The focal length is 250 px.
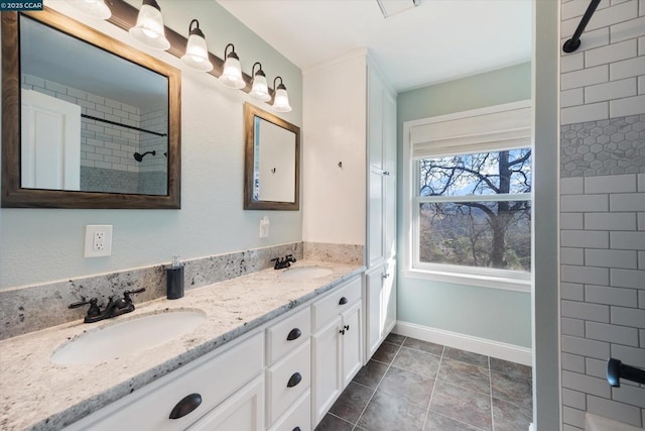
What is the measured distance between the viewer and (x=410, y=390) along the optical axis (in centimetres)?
175

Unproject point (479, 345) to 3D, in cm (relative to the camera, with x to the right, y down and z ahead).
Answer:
(137, 114, 221)

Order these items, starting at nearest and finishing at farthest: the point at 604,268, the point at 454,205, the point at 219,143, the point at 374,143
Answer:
the point at 604,268
the point at 219,143
the point at 374,143
the point at 454,205

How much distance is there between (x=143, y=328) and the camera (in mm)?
988

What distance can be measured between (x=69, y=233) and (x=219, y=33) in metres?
1.27

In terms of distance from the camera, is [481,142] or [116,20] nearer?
[116,20]

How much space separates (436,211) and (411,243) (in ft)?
1.31

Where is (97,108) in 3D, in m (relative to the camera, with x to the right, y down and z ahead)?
(-0.88, -0.42, 0.99)

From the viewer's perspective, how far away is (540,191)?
3.47 feet

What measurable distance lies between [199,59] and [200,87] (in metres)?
0.17

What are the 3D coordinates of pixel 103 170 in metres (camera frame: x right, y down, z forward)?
(-0.87, -0.18, 1.00)

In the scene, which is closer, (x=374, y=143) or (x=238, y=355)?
(x=238, y=355)

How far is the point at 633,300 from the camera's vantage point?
90 centimetres

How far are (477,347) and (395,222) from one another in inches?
50.9

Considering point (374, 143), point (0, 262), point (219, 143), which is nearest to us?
point (0, 262)

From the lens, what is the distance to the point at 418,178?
8.37 feet

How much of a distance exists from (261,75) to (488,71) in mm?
1958

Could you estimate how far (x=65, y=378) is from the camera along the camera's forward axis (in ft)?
1.96

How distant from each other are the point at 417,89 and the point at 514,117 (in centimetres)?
88

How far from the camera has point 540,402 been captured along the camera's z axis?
3.43ft

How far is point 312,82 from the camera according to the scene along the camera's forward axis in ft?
6.93

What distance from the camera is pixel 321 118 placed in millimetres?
2062

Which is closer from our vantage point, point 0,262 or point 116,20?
point 0,262
